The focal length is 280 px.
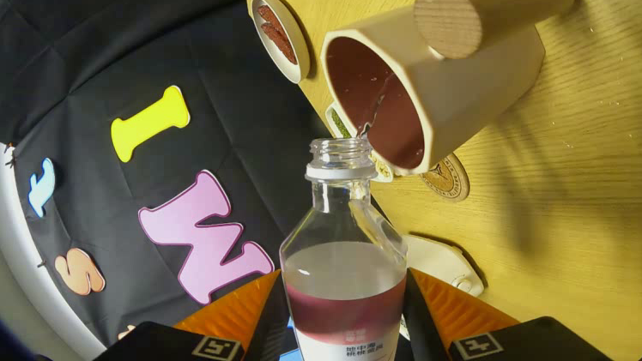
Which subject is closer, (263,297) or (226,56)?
(263,297)

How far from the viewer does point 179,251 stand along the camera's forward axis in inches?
27.64

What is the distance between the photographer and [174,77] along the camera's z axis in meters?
0.740

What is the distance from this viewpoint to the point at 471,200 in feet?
0.994

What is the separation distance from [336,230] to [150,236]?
2.597ft

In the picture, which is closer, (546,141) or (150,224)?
(546,141)

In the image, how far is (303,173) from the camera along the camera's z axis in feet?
2.382

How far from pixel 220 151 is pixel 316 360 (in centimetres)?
68.7

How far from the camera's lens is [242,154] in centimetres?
72.6

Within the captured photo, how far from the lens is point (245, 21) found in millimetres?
764

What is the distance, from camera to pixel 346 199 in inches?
4.78

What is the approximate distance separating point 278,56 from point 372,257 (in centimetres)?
58.9

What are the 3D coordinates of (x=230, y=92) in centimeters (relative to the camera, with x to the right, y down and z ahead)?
(-26.5, -28.3, 74.0)

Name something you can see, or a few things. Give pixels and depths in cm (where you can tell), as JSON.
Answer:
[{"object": "round white coaster", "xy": [280, 39]}, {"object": "brown round coaster", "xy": [447, 179], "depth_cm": 32.6}, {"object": "clear uncapped bottle", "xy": [343, 285]}, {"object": "light wooden table", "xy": [618, 165]}, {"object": "beige cup", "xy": [455, 83]}, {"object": "round wooden handle", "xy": [479, 11]}]

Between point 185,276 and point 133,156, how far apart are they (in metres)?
0.430

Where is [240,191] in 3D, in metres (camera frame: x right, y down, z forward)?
(-0.211, 0.036, 0.718)

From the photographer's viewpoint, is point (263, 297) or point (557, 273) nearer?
point (263, 297)

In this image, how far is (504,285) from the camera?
1.077ft
